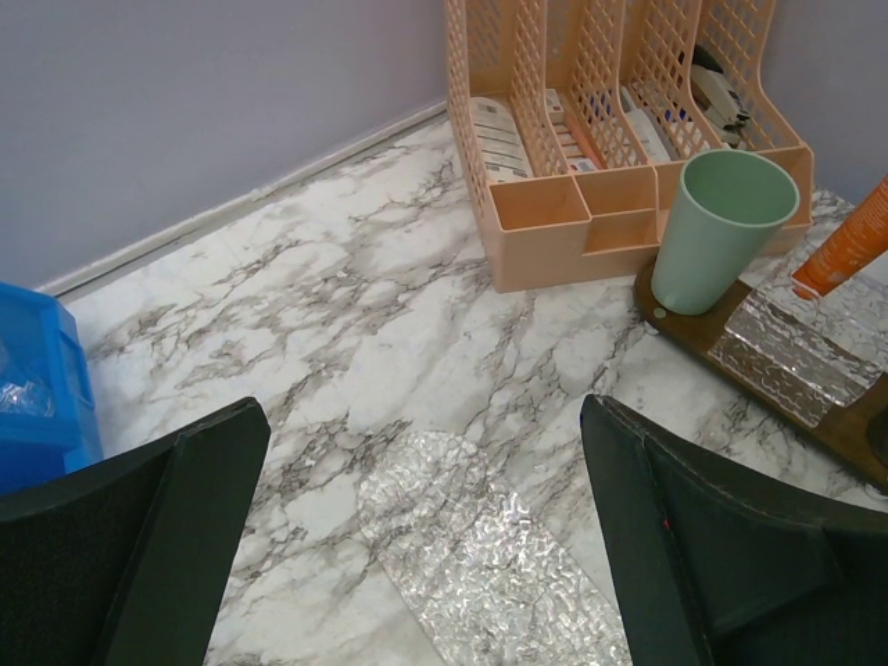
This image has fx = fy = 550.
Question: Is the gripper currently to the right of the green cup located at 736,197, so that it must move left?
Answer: no

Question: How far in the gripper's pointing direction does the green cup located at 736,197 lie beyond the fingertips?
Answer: 302mm

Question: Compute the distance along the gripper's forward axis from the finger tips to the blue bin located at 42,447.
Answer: 111mm

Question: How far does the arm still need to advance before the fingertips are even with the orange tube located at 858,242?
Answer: 209mm

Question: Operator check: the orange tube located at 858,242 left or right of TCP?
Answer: right

